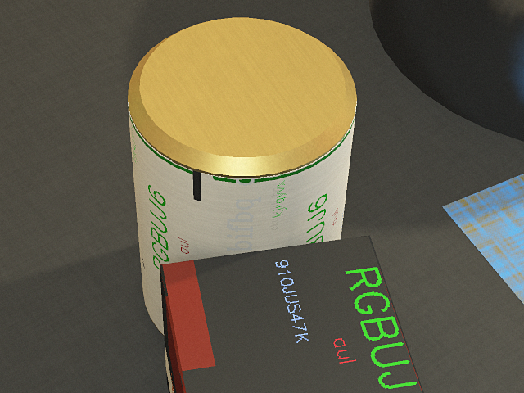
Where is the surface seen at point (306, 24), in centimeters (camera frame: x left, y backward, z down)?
(-2.2, -56.7, -8.4)

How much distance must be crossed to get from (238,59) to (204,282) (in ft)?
0.242

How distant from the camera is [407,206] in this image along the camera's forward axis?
489 mm

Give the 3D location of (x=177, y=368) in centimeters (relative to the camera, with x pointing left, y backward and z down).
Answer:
(2.6, -35.6, 5.2)

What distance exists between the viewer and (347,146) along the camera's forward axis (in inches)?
14.76

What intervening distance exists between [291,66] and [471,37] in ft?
0.454

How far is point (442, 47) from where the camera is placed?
1.668 feet

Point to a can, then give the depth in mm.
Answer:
(237, 144), 356 mm

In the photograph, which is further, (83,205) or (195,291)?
(83,205)

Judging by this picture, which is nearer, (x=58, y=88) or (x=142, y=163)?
(x=142, y=163)

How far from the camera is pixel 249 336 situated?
14.02 inches

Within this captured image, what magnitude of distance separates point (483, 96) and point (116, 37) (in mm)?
175

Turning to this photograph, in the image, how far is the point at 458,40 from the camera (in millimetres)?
498

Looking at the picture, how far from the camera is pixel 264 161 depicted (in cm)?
35.4

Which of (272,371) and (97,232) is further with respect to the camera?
(97,232)

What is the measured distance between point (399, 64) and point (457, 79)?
39mm

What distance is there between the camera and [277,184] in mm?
358

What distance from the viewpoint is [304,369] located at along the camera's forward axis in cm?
34.9
